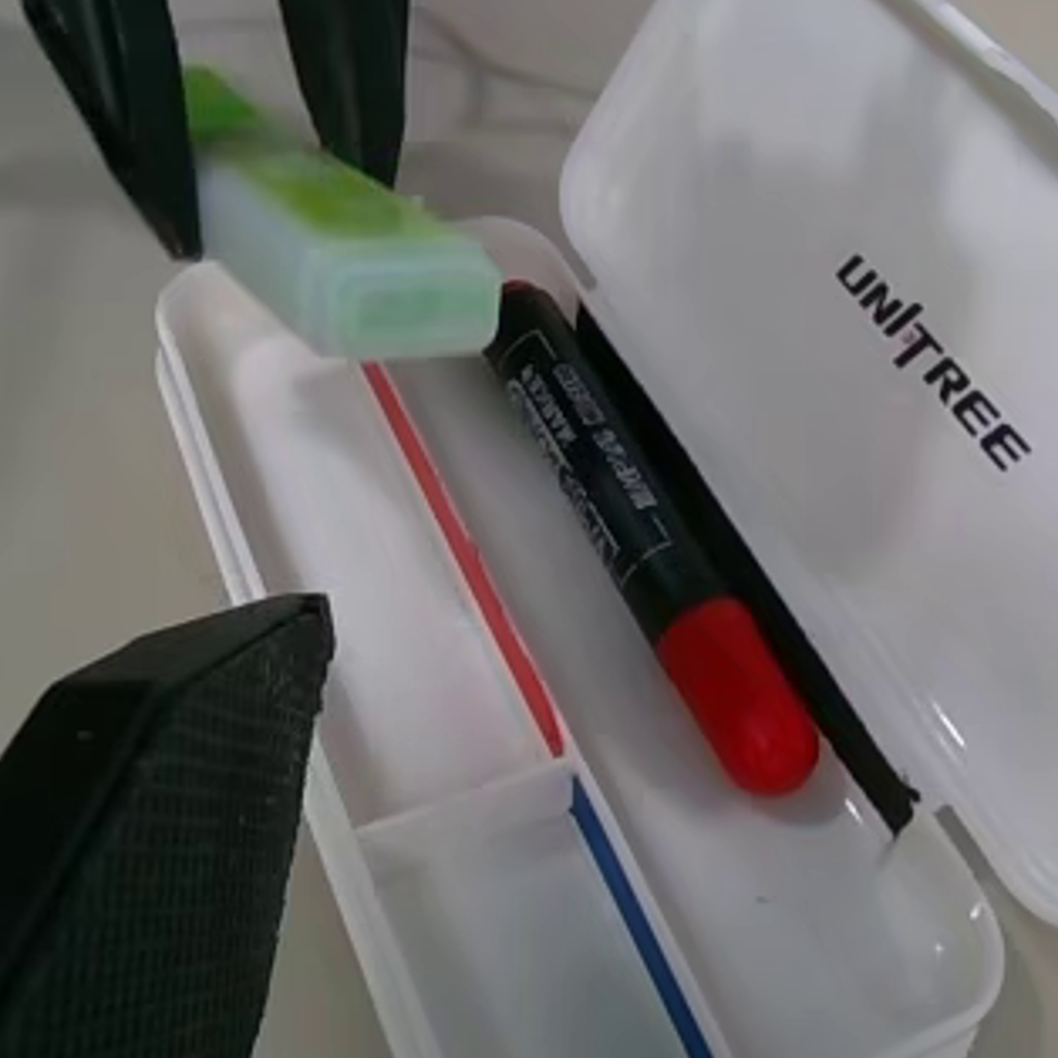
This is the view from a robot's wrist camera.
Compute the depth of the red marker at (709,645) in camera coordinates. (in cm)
Somewhere near 23.5 centimetres.
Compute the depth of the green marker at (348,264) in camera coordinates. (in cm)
Somewhere near 18.3 centimetres.
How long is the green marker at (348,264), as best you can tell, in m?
Approximately 0.052 metres.
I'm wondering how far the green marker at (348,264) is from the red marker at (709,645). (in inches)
Roughly 3.6 inches.
